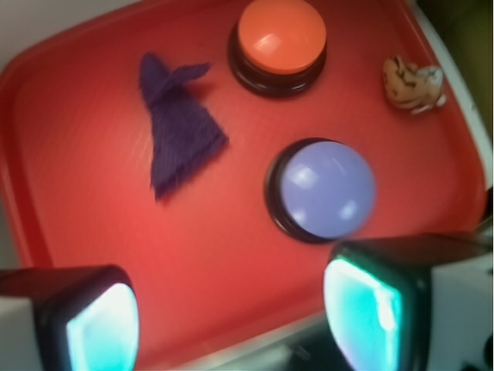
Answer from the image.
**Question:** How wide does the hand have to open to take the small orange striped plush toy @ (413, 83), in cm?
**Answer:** 5.0 centimeters.

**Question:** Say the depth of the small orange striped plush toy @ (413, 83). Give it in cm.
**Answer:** 20.2 centimeters.

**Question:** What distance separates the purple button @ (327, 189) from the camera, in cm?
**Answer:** 18.6 centimeters.

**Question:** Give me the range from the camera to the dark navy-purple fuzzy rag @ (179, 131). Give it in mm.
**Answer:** 208 millimeters.

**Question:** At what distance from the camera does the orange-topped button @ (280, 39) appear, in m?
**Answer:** 0.190 meters.

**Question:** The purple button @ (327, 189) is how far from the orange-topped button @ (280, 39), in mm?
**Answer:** 119 millimeters.

